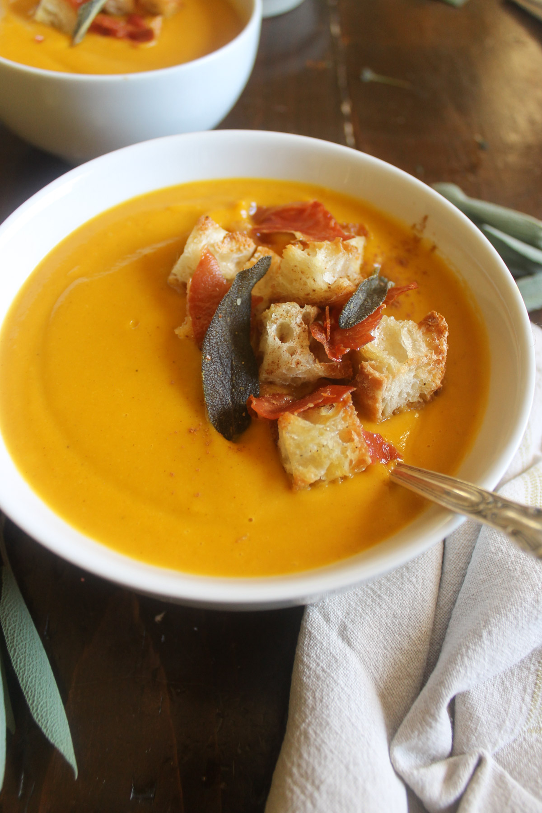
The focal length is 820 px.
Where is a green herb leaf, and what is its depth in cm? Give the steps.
Location: (231, 356)
Endpoints: (222, 434), (242, 272)
Size in pixels = sqrt((242 - 222)^2 + (434 - 272)^2) = 163 px
Actual size ≈ 4.2 cm
Distance from the camera = focal length * actual size / size in pixels = 820 * 4.2 / 163 = 21.1 cm
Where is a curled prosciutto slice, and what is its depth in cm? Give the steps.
Location: (355, 333)
Endpoints: (323, 345), (417, 287)
Size in pixels = sqrt((417 - 323)^2 + (345 - 287)^2) = 110 px
Actual size ≈ 2.9 cm
Distance from the camera = focal length * actual size / size in pixels = 820 * 2.9 / 110 = 21.6 cm
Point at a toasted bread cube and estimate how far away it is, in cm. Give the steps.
Location: (400, 366)
Endpoints: (363, 414), (440, 314)
Size in pixels = sqrt((440 - 363)^2 + (414 - 314)^2) = 126 px
Actual size ≈ 3.3 cm
Distance from the camera = focal length * actual size / size in pixels = 820 * 3.3 / 126 = 21.5 cm
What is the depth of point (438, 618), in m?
0.20
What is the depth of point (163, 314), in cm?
22.6
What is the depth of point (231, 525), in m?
0.19
